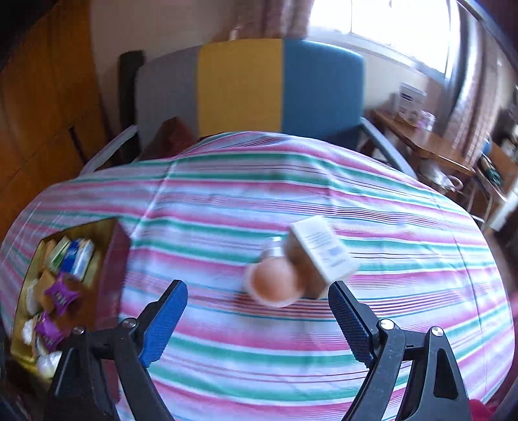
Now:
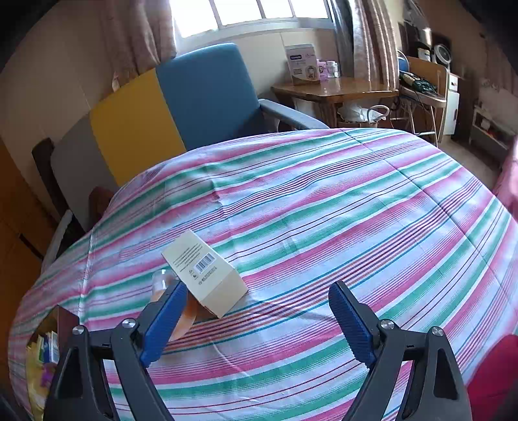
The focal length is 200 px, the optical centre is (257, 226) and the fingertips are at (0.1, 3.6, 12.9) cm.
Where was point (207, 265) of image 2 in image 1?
[338, 254]
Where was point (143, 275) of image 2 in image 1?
[240, 231]
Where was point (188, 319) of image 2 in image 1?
[296, 292]
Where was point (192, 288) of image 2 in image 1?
[323, 268]
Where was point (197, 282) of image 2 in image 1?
[329, 265]
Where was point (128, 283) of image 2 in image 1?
[218, 231]
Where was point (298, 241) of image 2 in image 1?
[386, 264]
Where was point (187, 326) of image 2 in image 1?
[295, 298]
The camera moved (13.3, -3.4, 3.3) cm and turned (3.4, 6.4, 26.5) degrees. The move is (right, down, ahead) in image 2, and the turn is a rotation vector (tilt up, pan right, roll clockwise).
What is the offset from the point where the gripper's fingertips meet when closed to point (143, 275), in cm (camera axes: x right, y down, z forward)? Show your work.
In image 1: (240, 231)
Lens distortion: too large to triangulate
Depth ~ 27.4 cm
Right of the camera ~ -18.2 cm
Down from the camera ~ 7.9 cm
From the fingertips = (right, down, depth) - fingertips = (-18.2, 7.9, 27.4) - (0.1, 3.6, 12.9) = (-18.3, 4.3, 14.5) cm
Between the fingers? no
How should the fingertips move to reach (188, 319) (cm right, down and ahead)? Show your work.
In image 1: (296, 292)
Lens distortion: too large to triangulate
Depth ~ 19.3 cm
Right of the camera ~ -7.6 cm
Down from the camera ~ 10.2 cm
From the fingertips = (right, down, depth) - fingertips = (-7.6, 10.2, 19.3) - (0.1, 3.6, 12.9) = (-7.7, 6.6, 6.4) cm
Between the fingers? no
